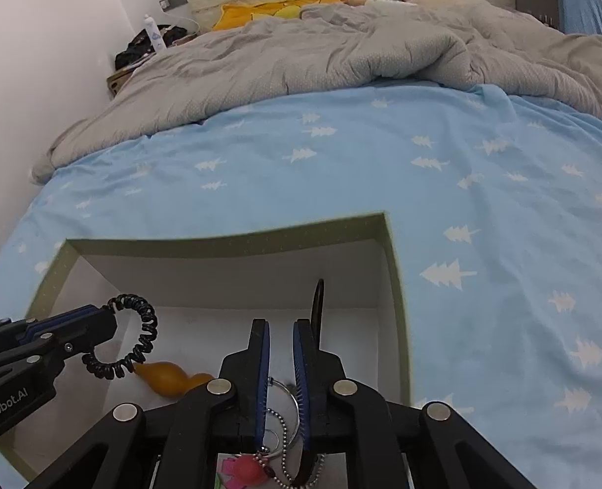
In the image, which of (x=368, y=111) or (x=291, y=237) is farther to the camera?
(x=368, y=111)

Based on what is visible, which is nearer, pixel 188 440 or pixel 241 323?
pixel 188 440

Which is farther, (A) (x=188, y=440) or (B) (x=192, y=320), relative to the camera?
(B) (x=192, y=320)

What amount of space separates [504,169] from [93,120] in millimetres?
889

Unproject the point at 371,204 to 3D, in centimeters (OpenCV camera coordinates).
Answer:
(7.1, -4.1, 30.0)

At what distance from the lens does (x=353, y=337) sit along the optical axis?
0.215 meters

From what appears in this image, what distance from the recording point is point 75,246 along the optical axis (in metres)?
0.193

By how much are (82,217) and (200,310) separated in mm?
317

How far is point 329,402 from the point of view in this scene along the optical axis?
7.6cm

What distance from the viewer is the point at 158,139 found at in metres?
0.493

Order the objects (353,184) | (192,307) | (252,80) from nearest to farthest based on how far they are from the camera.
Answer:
(192,307)
(353,184)
(252,80)

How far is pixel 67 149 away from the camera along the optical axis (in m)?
0.555

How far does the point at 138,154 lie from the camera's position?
0.474m

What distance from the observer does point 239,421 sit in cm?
6.7

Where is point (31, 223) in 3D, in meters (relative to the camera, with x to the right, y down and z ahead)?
(-0.558, -0.048, 0.444)

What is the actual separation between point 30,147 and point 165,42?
2.824 feet

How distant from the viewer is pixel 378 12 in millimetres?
771

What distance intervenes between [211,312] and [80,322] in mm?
131

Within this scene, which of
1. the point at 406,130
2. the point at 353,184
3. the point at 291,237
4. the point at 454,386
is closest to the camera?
the point at 291,237

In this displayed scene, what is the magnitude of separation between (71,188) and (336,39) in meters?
0.666

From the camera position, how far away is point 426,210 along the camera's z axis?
0.921ft

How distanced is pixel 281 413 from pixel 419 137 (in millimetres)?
347

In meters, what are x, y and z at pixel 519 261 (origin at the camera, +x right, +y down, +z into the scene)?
(0.197, 0.014, 0.220)
